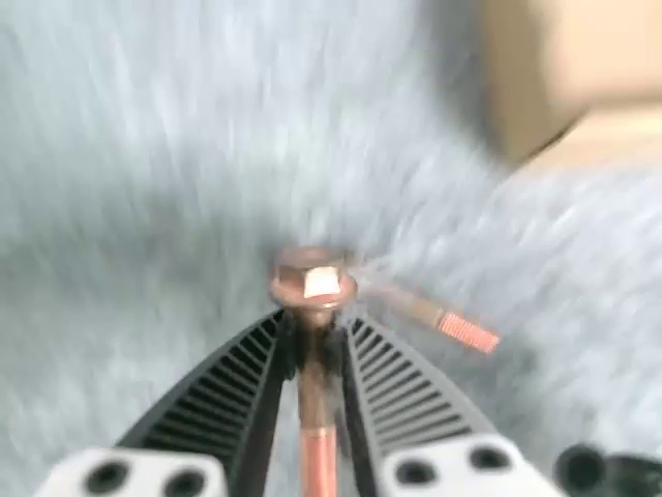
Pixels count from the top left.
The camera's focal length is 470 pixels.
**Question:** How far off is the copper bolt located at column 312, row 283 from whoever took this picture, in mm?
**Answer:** 110 mm, roughly.

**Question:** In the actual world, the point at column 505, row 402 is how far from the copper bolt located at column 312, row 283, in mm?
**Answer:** 130 mm or so.

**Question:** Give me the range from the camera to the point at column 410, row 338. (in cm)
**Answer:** It's 19.9 cm away.

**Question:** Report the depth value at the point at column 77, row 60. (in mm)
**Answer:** It's roughly 202 mm from the lens.

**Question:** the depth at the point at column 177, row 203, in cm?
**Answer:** 20.0 cm, roughly.

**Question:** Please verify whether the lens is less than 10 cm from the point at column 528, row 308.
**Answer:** No

